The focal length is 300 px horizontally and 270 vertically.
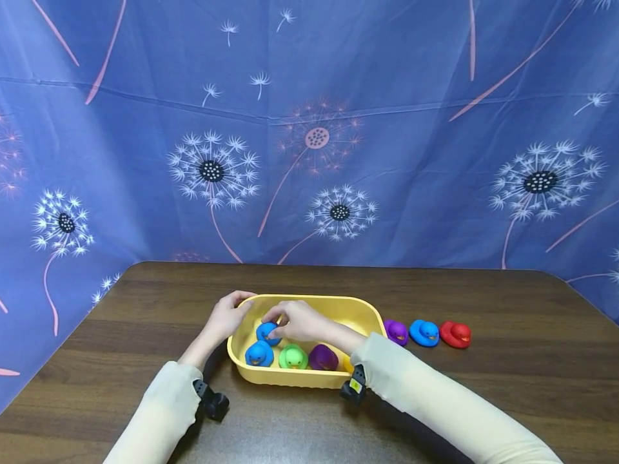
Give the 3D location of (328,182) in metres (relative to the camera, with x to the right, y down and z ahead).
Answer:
(0.035, -0.108, 0.597)

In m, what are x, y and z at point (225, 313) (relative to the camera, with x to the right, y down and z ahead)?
(-0.138, 0.146, 0.474)

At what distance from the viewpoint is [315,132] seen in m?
0.527

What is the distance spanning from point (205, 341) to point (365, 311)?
0.275 metres

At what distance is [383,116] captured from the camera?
1.720 ft

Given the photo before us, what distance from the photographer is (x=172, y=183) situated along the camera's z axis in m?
0.578

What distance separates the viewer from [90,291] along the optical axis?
22.51 inches

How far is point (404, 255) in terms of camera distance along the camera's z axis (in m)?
0.736

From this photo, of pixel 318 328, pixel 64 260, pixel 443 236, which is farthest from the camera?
pixel 443 236

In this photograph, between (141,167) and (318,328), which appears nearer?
(318,328)

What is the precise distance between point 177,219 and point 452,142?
0.568 m

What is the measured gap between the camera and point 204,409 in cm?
40.2

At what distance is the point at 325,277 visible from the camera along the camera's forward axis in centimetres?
72.5

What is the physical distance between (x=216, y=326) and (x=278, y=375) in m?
0.123

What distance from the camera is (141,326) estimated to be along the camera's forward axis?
54.3 cm

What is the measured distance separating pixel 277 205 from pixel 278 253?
0.498ft

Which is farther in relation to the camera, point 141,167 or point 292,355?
point 141,167

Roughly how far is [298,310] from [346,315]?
0.141m

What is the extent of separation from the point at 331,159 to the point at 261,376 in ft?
1.392

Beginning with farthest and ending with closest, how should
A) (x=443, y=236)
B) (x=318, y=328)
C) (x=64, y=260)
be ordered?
(x=443, y=236) → (x=64, y=260) → (x=318, y=328)

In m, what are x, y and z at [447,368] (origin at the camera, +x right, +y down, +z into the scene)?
(0.222, 0.246, 0.521)

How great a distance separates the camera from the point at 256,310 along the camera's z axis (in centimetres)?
55.6

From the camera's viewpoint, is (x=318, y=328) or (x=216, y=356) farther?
(x=216, y=356)
